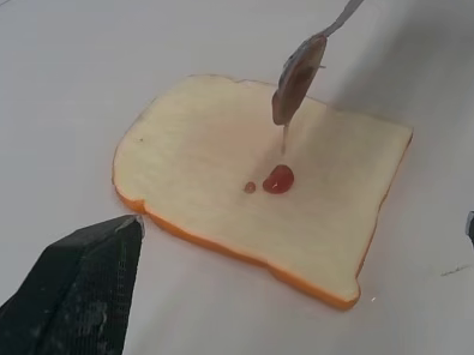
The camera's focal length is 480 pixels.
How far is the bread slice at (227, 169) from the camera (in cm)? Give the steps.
True span ≈ 13.2 cm
Edges: (125, 136), (376, 218)
Apparent span = √((376 - 125)² + (218 - 136)²) = 264 px
Distance from the camera = focal length × true span / apparent span = 480 × 13.2 / 264 = 24.0 cm
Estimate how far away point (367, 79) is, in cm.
29.3
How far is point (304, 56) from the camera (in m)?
0.173
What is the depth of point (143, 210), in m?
0.224
